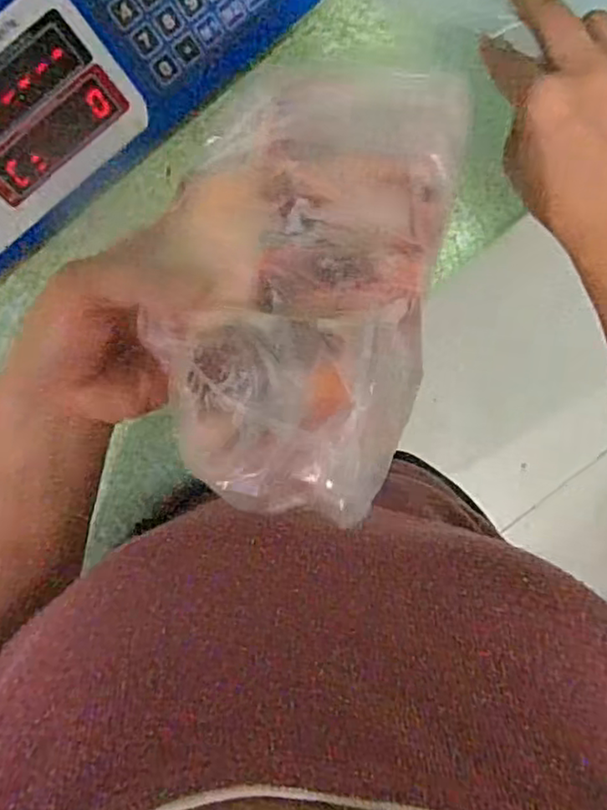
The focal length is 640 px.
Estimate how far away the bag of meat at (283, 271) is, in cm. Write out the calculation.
Opposite edges: (333, 70), (251, 510)
Real size ≈ 16.3 cm
Size in pixels = √((333 − 251)² + (510 − 70)²) = 448 px
Depth = focal length × real size ÷ size in pixels = 640 × 16.3 ÷ 448 = 23.3 cm
